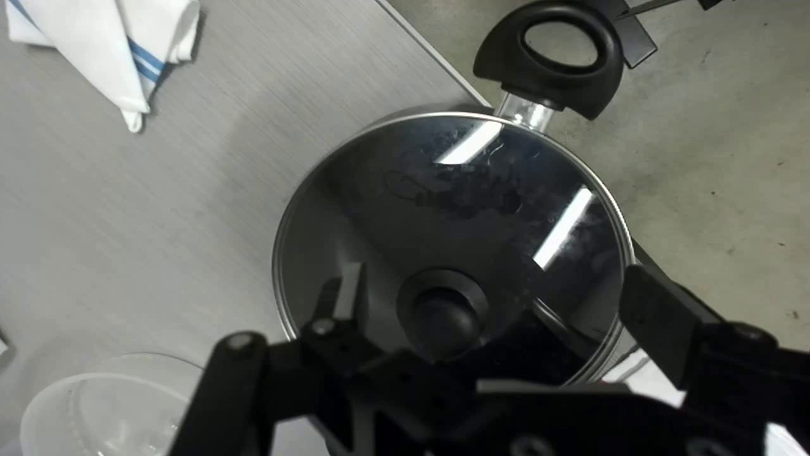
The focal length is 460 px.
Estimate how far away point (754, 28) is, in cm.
112.5
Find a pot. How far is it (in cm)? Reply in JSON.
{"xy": [451, 204], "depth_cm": 30.9}
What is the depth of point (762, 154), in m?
1.234
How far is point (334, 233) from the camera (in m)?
0.330
